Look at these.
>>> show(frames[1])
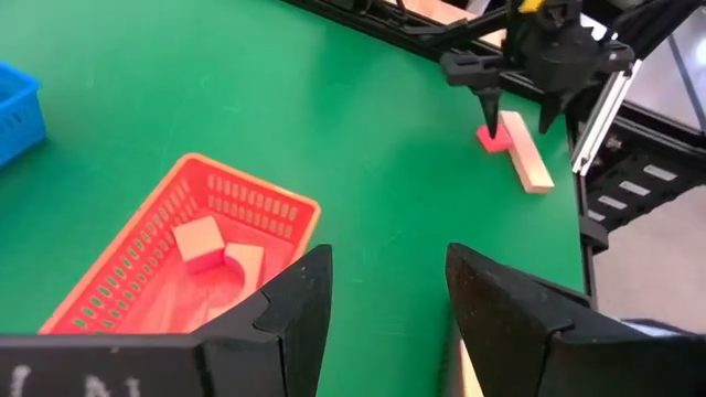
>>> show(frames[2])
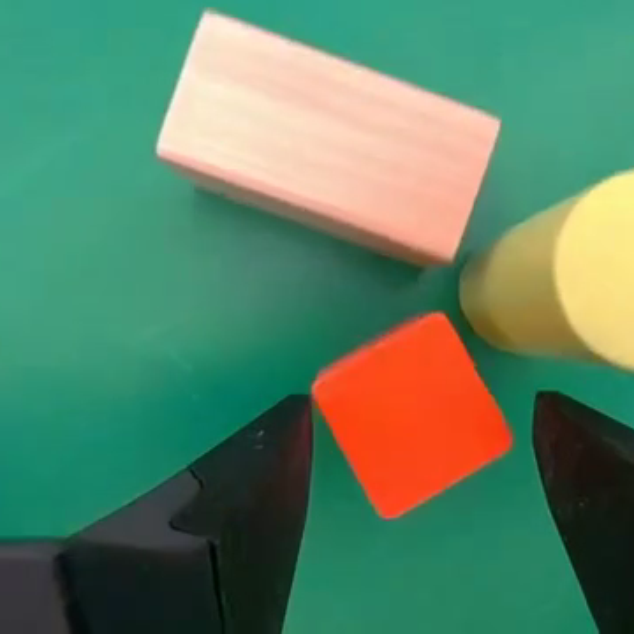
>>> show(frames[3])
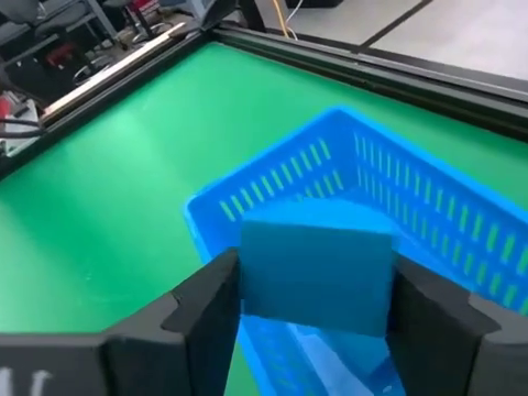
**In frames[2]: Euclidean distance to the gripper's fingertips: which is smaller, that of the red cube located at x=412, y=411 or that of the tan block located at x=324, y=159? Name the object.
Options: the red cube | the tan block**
the red cube

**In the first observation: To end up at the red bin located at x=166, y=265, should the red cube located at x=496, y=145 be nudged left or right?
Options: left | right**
left

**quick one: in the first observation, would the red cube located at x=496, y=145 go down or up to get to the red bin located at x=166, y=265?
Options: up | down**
down

